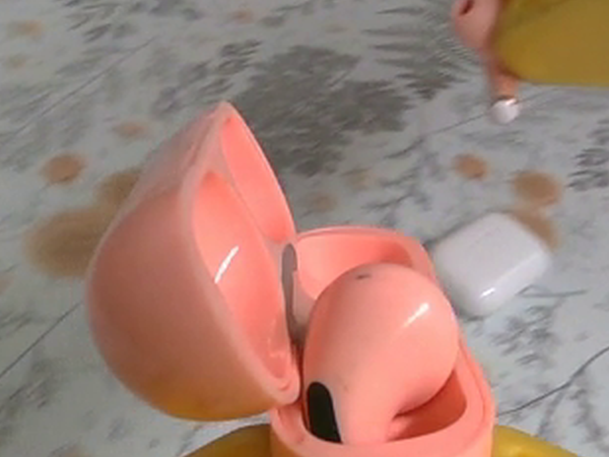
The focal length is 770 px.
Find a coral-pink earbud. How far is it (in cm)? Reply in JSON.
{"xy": [381, 341], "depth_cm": 7.1}
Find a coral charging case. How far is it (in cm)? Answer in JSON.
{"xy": [184, 296], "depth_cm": 6.0}
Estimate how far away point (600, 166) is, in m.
0.455
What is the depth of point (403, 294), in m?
0.072
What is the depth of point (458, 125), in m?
0.470
